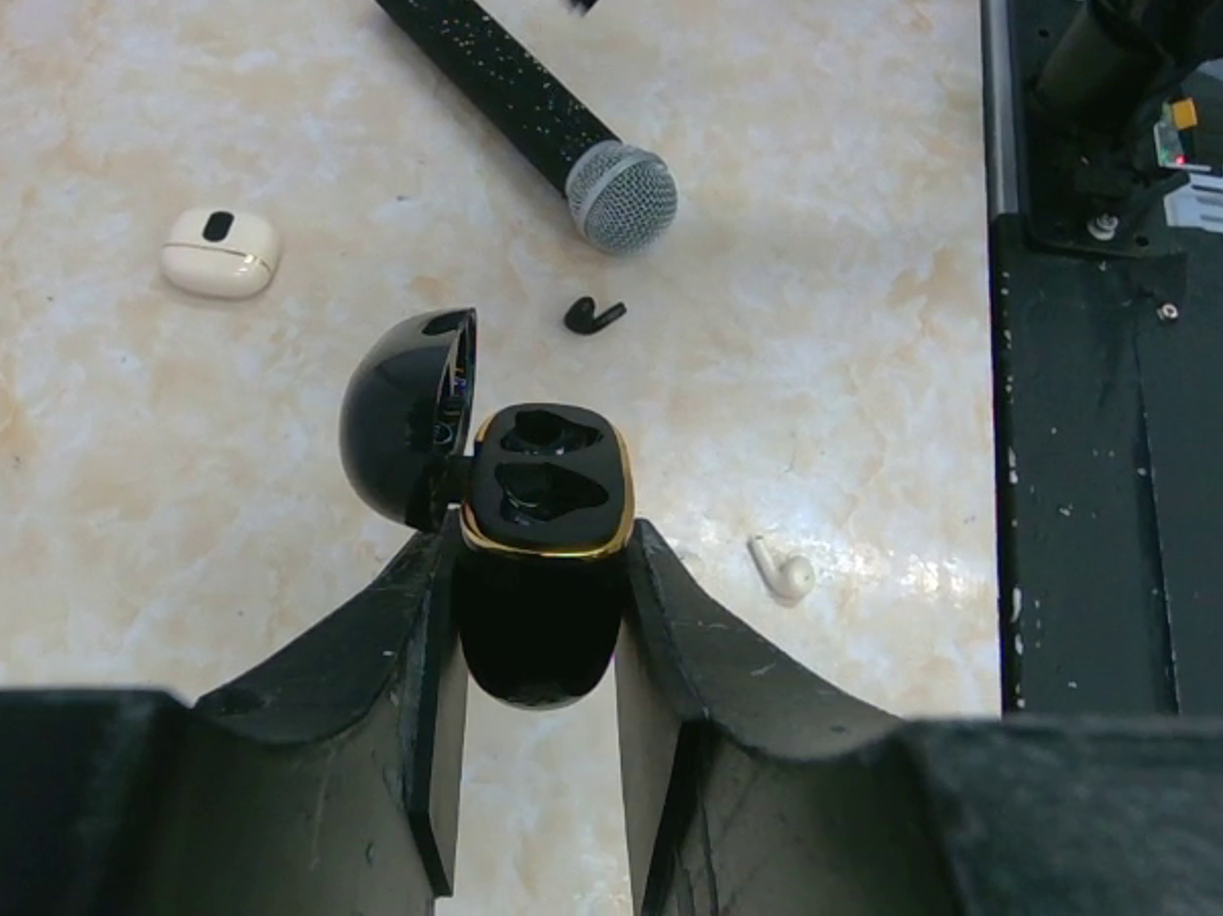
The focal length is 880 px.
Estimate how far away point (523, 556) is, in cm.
10.4
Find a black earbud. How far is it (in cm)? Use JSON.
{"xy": [580, 320], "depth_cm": 42.2}
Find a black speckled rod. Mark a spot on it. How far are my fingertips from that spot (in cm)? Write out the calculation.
Where the fingertips would meet: at (539, 542), depth ≈ 14.9 cm
Black speckled rod: at (485, 62), depth ≈ 45.4 cm
Forward = object depth − fingertip depth = 45.4 − 14.9 = 30.5 cm
Right of the fingertips ≈ -2.8 cm
Down from the fingertips ≈ -20.8 cm
Total distance = √(forward² + right² + down²) = √(30.5² + (-2.8)² + (-20.8)²) = 37.0 cm
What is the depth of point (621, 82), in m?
0.495
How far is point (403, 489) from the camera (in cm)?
12.3
